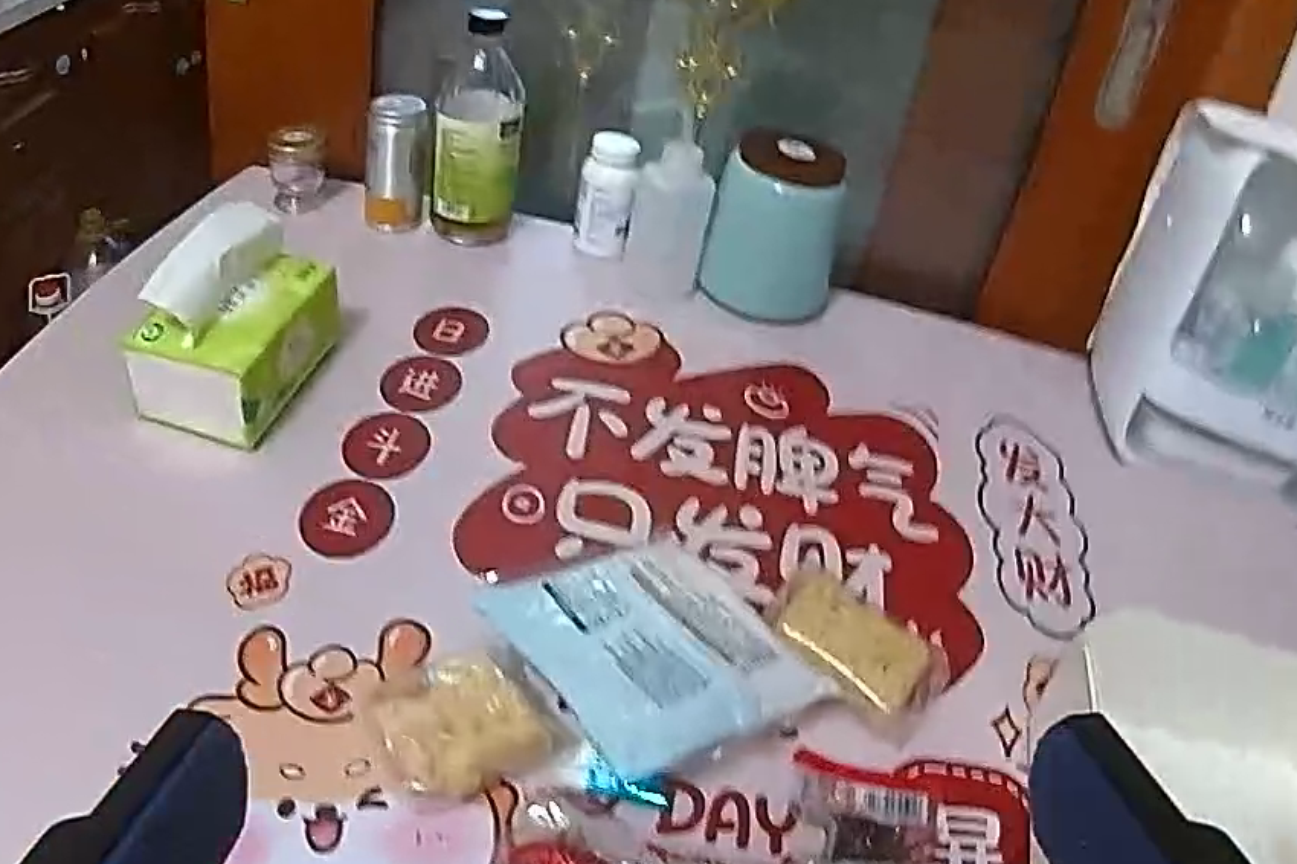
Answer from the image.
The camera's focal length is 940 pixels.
the teal canister measured length:
154 mm.
the teal canister width across:
98 mm.
the green tissue box camera depth:
525 mm.
sensor-to-teal canister distance:
685 mm.
